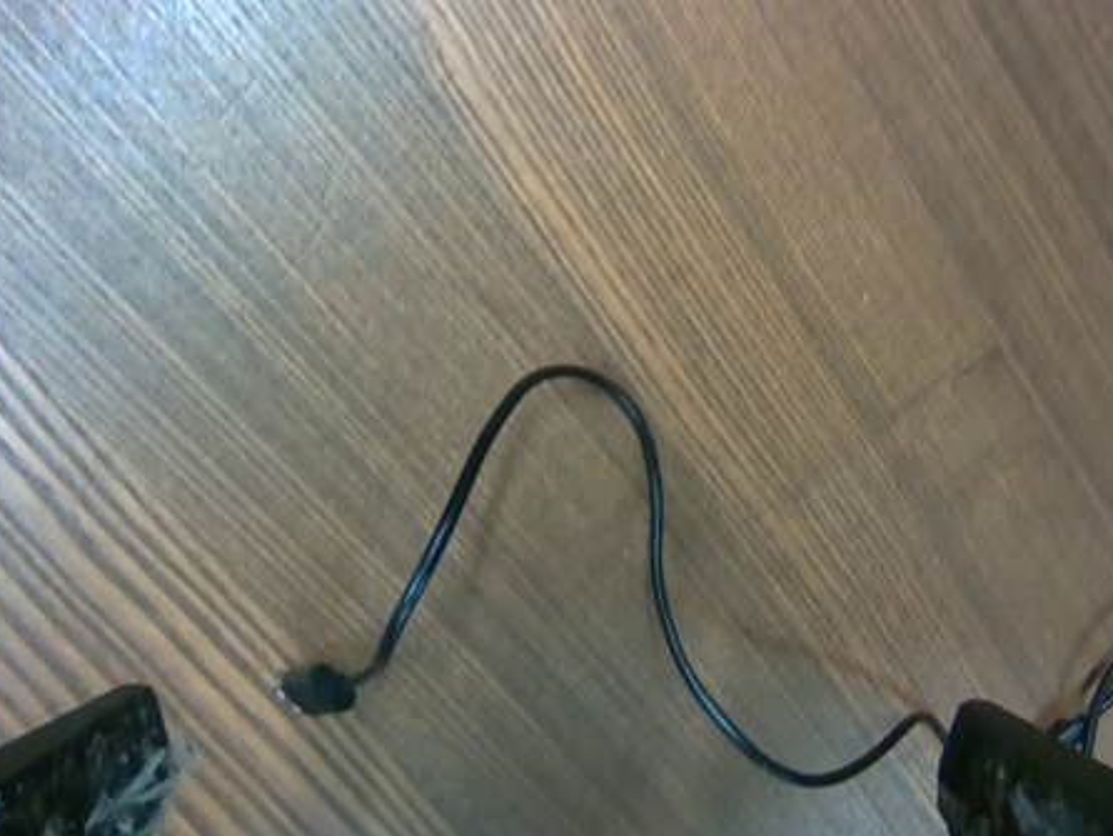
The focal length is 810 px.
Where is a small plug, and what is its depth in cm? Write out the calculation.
Pixel: (318, 690)
Endpoints: (283, 695), (350, 685)
Apparent span = √((350 - 283)² + (695 - 685)²) = 68 px
Physical span ≈ 1.8 cm
Distance = focal length · physical span / apparent span = 810 · 1.8 / 68 = 21.4 cm
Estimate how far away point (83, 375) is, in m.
0.20
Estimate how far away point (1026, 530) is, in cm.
26.8
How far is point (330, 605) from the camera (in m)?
0.22
